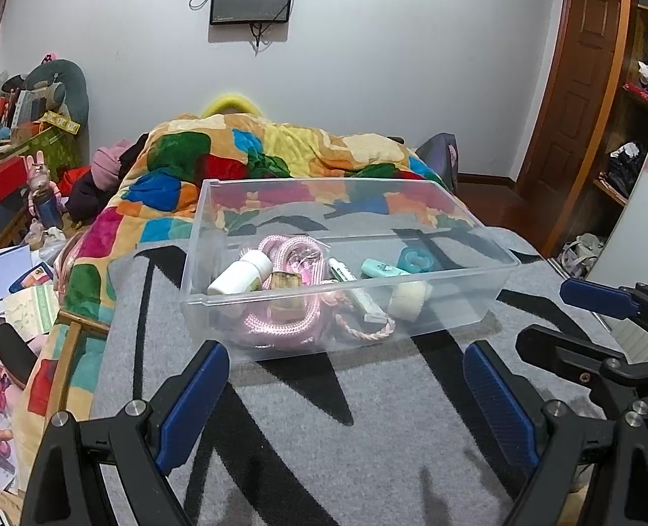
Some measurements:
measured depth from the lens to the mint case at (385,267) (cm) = 29.0
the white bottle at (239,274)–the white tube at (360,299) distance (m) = 0.084
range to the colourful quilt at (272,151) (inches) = 31.9
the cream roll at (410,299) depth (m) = 0.208
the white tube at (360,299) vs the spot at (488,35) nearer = white tube at (360,299)
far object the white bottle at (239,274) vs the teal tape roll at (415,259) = teal tape roll
